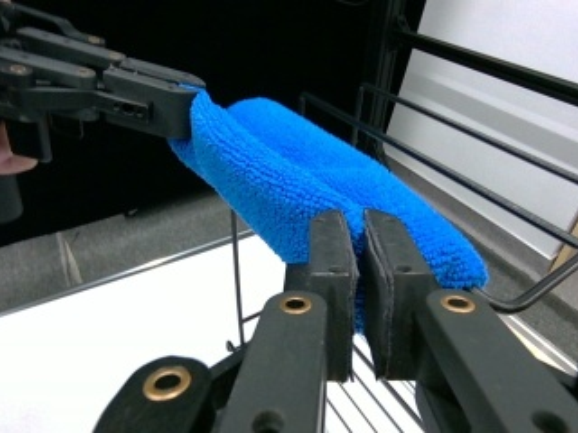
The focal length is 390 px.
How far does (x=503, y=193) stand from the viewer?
1.39 meters

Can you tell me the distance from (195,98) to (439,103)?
4.993 ft

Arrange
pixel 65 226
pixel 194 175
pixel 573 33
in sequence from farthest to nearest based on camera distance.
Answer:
pixel 194 175 > pixel 65 226 > pixel 573 33

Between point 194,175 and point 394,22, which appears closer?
point 394,22

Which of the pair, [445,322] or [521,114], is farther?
[521,114]

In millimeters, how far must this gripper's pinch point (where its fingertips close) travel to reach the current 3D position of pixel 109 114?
132

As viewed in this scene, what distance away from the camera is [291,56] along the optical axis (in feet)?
4.46

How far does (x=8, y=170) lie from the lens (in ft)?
0.72

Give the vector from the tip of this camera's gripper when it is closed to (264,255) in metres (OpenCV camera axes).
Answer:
(-0.048, 0.044, 0.408)

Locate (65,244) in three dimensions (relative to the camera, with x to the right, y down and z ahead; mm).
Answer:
(-784, 99, 1438)

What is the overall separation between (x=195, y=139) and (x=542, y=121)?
53.01 inches

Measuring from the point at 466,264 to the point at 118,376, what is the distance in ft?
1.24

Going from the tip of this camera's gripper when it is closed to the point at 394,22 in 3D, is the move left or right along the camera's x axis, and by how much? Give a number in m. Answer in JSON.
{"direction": "right", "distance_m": 0.325}

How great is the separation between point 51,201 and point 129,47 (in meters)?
0.58

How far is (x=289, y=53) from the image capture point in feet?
4.42

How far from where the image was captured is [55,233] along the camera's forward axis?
4.875 feet

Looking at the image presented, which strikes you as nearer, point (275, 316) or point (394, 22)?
point (275, 316)

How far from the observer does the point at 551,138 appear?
3.875 ft

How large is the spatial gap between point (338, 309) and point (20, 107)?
0.534 ft

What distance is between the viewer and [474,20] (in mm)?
1288

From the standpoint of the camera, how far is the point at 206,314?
1.448 ft

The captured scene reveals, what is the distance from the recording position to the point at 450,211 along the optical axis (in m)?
1.60

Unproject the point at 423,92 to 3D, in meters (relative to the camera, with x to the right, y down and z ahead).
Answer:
(0.549, -0.504, 1.561)

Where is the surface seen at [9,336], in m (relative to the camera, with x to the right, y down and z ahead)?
(-0.280, 0.121, 0.414)

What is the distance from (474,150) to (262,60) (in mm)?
841

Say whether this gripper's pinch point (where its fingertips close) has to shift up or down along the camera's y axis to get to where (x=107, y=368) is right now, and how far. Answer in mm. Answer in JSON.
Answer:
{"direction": "down", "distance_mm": 140}

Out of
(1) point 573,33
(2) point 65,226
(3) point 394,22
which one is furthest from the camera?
(2) point 65,226
